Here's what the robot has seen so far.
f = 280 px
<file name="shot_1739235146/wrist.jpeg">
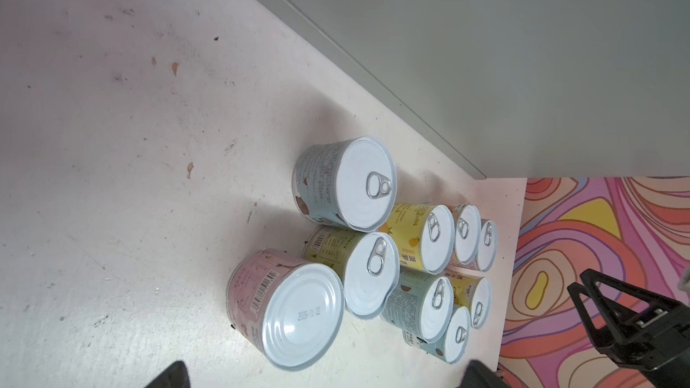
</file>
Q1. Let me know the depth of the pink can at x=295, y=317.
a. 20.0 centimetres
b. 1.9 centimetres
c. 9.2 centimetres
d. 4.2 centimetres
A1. a

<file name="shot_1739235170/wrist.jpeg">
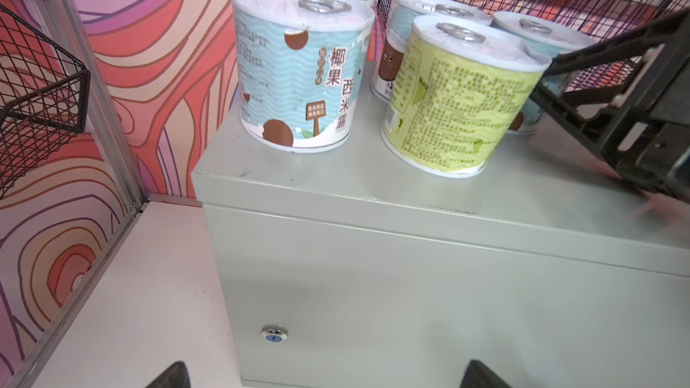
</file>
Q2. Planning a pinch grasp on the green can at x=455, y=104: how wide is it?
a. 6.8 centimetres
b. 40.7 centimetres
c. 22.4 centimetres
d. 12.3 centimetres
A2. a

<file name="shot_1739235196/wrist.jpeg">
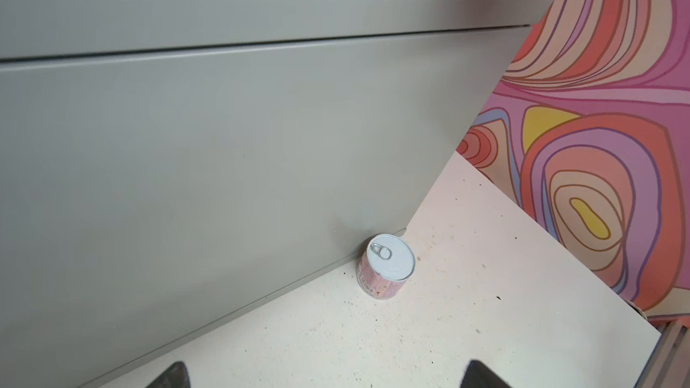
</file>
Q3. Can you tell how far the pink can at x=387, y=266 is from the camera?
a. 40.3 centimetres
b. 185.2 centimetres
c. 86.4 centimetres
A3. a

